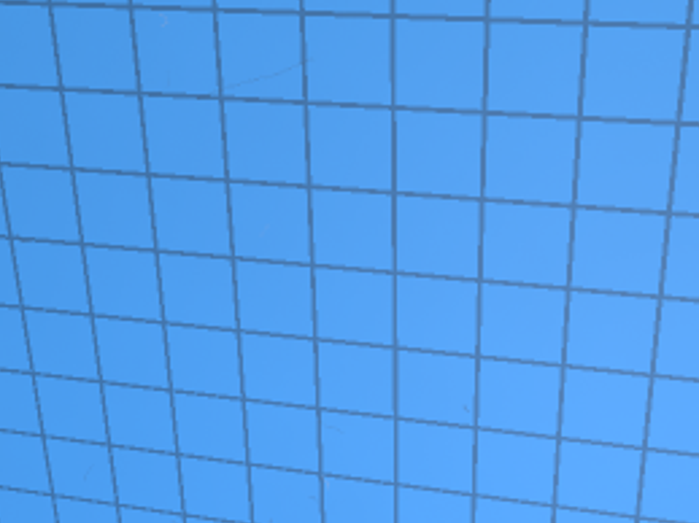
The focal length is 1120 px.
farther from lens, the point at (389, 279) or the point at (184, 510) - the point at (184, 510)
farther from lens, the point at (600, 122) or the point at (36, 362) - the point at (36, 362)
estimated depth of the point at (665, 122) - 20.9 cm
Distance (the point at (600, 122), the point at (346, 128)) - 5.0 cm
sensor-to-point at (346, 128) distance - 22.6 cm
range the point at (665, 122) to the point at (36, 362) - 15.7 cm
